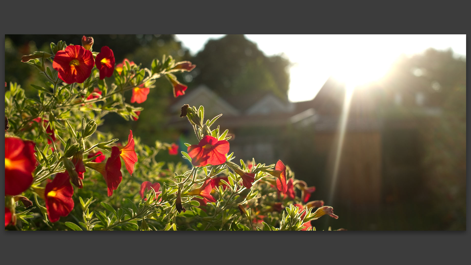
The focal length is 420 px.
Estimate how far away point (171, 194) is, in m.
0.289
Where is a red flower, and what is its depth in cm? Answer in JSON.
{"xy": [18, 165], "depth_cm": 21.9}
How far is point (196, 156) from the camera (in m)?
0.267
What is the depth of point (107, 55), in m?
0.304
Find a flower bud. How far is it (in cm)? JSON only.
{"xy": [35, 56], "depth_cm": 29.7}
